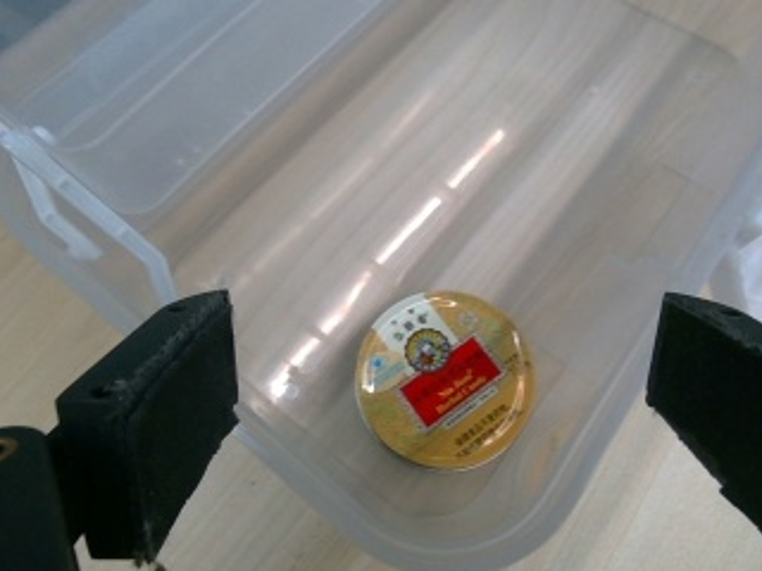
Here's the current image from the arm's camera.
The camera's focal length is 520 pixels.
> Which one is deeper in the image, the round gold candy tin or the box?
It's the box.
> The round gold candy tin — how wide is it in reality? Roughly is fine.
Roughly 3 inches.
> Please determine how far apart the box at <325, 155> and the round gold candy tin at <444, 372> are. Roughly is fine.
Somewhere around 5 inches.
